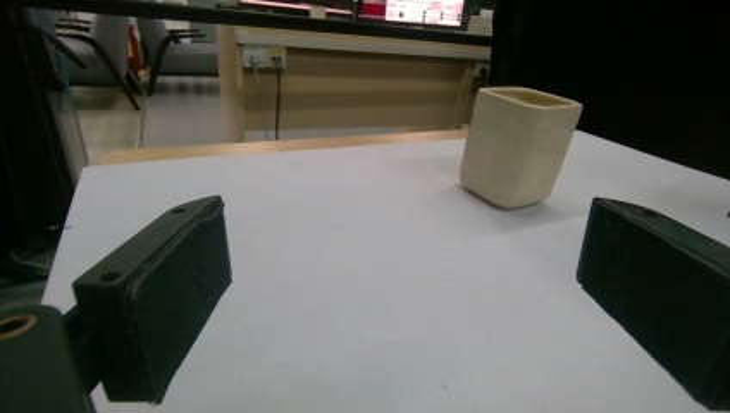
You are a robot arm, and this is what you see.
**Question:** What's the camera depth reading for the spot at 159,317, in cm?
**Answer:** 6.6 cm

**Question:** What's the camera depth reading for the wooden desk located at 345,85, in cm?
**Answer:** 173.2 cm

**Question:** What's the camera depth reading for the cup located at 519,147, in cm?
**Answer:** 34.9 cm

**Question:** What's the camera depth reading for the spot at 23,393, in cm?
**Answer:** 4.4 cm

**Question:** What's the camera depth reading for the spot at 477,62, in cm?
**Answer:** 196.5 cm

